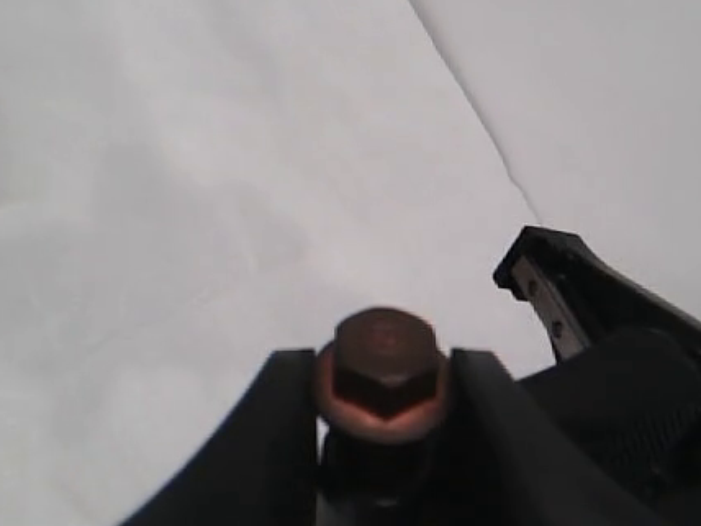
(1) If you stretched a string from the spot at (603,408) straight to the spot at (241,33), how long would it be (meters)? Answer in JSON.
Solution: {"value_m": 0.517}
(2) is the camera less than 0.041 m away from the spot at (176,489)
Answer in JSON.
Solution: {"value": false}
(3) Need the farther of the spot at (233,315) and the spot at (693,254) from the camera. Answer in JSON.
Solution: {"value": "spot at (693,254)"}
